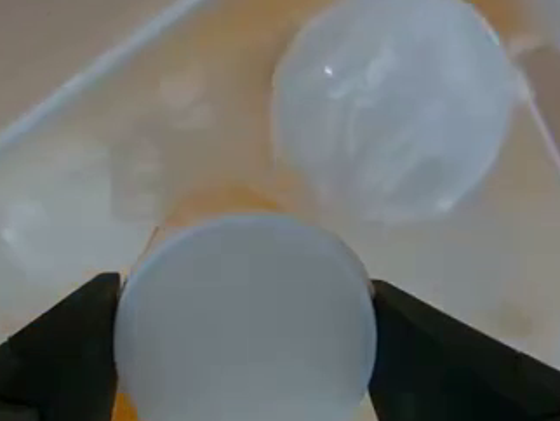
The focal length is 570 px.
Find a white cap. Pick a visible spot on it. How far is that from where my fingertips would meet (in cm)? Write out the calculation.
Where the fingertips would meet: pixel (250, 309), depth ≈ 11.0 cm
White cap: pixel (246, 319), depth ≈ 9.0 cm
Ahead = object depth - fingertip depth = 9.0 - 11.0 = -2.0 cm
Right of the fingertips ≈ -0.2 cm
Down from the fingertips ≈ -0.2 cm
Distance = sqrt(ahead^2 + right^2 + down^2) = sqrt((-2.0)^2 + (-0.2)^2 + (-0.2)^2) = 2.0 cm
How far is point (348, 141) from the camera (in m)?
0.153
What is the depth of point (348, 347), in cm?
9.2
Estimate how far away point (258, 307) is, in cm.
9.0
